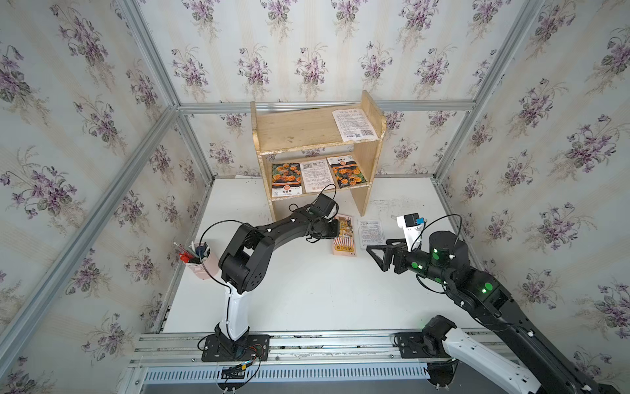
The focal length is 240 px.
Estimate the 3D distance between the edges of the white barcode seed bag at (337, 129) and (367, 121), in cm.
11.1
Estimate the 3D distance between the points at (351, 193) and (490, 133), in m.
0.604
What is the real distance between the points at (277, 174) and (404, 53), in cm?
63.2
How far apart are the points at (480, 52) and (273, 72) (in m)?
0.741
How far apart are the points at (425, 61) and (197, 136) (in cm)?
97.5
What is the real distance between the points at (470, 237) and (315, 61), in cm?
96.7
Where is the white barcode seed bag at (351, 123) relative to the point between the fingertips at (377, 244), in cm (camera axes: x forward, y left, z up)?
10.2, 5.9, 37.5
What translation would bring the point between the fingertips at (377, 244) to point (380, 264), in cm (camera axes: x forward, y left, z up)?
-8.3, 1.3, -3.3
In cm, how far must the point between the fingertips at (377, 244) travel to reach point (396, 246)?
10.1
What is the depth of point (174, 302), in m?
0.848
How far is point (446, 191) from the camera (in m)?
1.228
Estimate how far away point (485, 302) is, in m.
0.455
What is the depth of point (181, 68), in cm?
86.0
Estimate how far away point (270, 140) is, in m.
0.735
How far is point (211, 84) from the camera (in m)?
0.914
